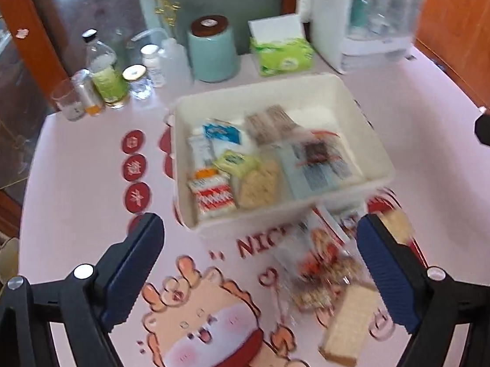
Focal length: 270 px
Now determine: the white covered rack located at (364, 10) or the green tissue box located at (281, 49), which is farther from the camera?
green tissue box
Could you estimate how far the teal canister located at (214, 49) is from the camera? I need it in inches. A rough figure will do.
21
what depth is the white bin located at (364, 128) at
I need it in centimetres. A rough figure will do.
42
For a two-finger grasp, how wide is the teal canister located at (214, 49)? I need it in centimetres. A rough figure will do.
10
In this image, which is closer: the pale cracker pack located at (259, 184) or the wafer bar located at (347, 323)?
wafer bar
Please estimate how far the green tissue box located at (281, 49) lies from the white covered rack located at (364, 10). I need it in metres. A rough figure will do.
0.21
